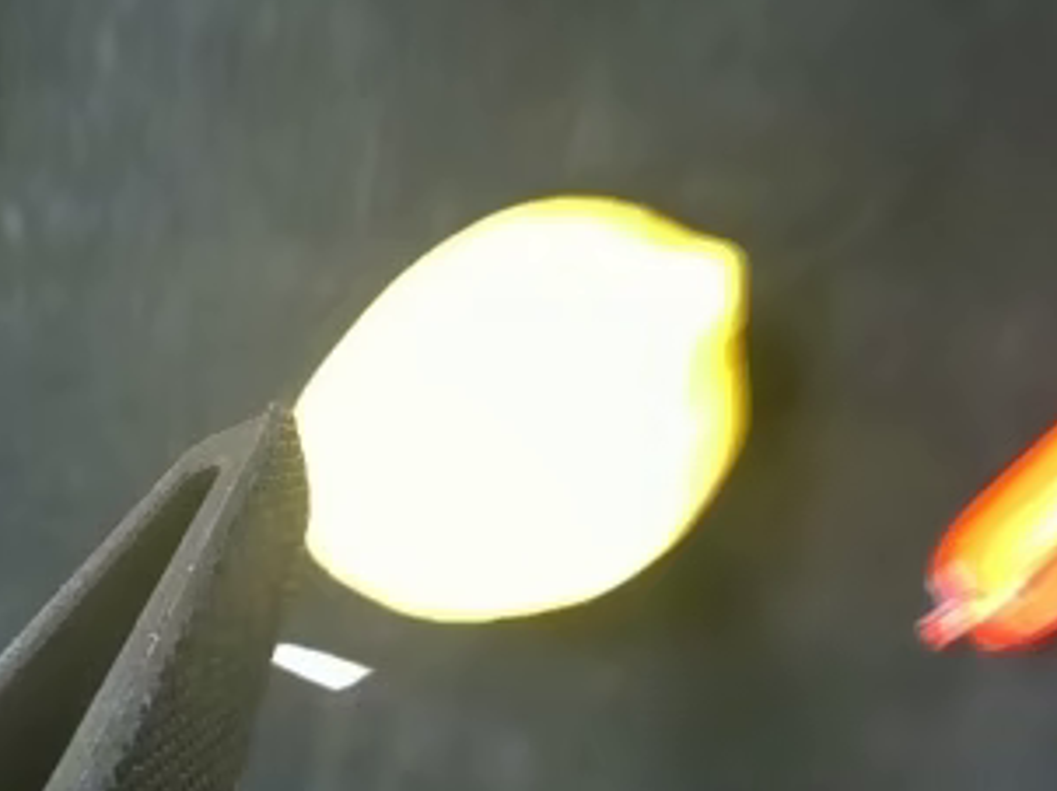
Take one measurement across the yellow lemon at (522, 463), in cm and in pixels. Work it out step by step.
Physical span ≈ 6.6 cm
Endpoints: (516, 209), (526, 611)
Span in the image = √((526 − 516)² + (611 − 209)²) = 402 px
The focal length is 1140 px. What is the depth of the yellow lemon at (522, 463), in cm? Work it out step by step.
Depth = focal length × physical span / span in the image = 1140 × 6.6 / 402 = 18.7 cm
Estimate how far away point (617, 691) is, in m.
0.24
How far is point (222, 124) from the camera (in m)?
0.22
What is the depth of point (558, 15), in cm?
20.6
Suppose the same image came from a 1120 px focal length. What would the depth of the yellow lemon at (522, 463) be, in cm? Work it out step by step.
Depth = focal length × physical span / span in the image = 1120 × 6.6 / 402 = 18.4 cm
